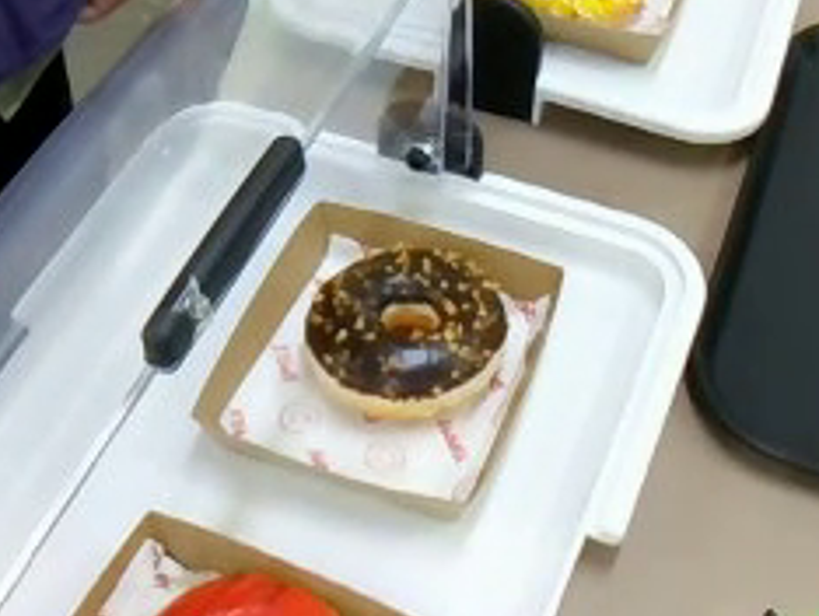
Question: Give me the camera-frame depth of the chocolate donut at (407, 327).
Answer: That's 58.3 cm.

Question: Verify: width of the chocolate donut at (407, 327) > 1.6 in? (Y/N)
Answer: Y.

